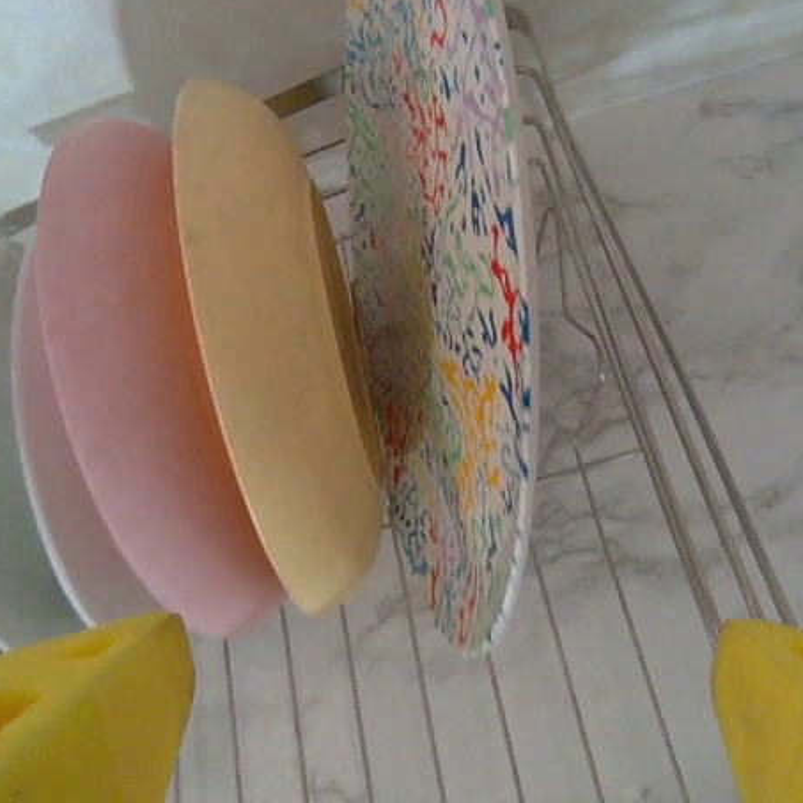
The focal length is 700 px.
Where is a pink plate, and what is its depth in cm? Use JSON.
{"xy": [132, 385], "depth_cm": 18.2}
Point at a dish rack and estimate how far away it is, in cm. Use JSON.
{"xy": [348, 731], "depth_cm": 31.6}
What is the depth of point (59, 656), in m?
0.077
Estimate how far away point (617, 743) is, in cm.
28.2
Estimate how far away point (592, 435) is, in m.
0.333
